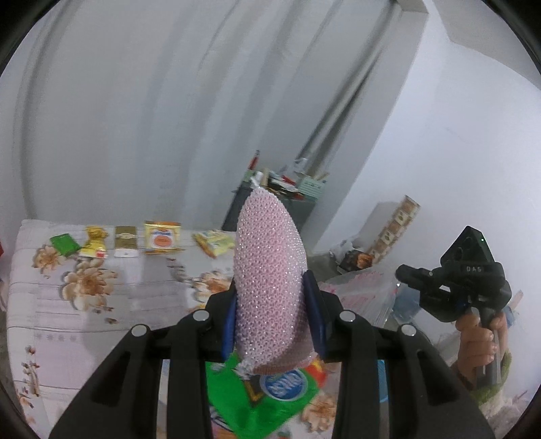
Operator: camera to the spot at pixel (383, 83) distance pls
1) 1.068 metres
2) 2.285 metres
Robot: 1) 1.068 metres
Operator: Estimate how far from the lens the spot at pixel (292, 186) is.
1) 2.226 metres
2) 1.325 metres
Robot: 2) 1.325 metres
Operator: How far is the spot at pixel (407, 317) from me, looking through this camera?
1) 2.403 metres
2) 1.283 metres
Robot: 2) 1.283 metres
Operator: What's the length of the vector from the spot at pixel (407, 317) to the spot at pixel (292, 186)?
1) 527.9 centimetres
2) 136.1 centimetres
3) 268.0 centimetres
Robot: 2) 136.1 centimetres
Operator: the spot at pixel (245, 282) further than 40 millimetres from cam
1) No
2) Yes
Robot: 2) Yes
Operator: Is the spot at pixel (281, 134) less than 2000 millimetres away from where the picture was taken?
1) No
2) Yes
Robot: 2) Yes
